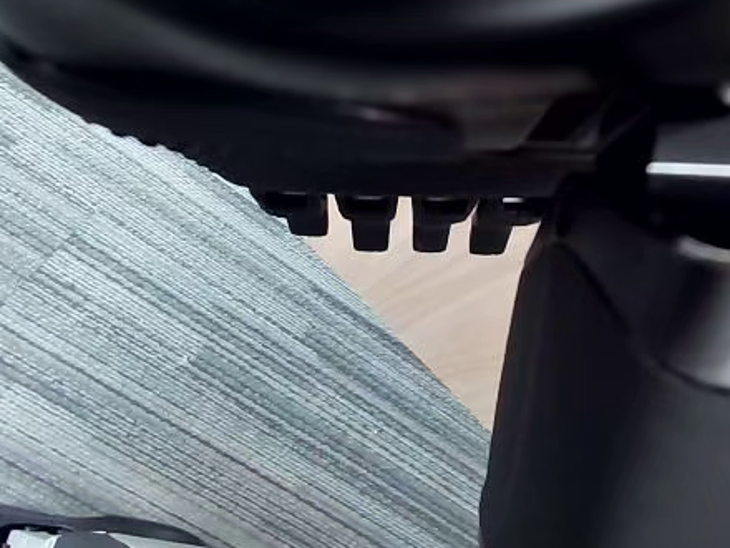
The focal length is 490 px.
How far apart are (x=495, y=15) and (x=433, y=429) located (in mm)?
521

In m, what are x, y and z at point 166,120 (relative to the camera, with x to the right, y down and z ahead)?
(-0.021, -0.016, 0.056)

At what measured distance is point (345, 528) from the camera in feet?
1.53

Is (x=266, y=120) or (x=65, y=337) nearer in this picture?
(x=266, y=120)

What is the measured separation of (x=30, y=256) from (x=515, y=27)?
20.51 inches

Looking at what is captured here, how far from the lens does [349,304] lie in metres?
0.54

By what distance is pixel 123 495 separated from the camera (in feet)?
1.40

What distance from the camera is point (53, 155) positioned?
19.52 inches

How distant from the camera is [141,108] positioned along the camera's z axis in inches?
2.14

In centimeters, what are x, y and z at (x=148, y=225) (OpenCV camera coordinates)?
(-20.7, -4.6, 50.1)

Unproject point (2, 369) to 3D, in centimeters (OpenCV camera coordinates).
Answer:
(-29.8, 8.0, 43.2)

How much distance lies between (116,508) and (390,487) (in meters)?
0.24

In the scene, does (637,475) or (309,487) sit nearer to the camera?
(637,475)

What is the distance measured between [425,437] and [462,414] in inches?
2.02

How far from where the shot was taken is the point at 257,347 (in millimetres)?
495

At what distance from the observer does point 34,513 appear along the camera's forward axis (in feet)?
1.33

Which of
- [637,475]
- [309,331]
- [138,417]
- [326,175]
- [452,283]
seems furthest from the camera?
[309,331]

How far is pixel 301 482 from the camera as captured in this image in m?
0.47

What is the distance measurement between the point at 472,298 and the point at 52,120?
1.412 ft

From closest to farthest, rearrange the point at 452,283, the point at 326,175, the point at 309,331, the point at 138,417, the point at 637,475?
the point at 637,475 → the point at 326,175 → the point at 452,283 → the point at 138,417 → the point at 309,331

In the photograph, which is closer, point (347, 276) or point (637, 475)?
point (637, 475)

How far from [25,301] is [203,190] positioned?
0.602 feet

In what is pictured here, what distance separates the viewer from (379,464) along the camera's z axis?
19.51 inches
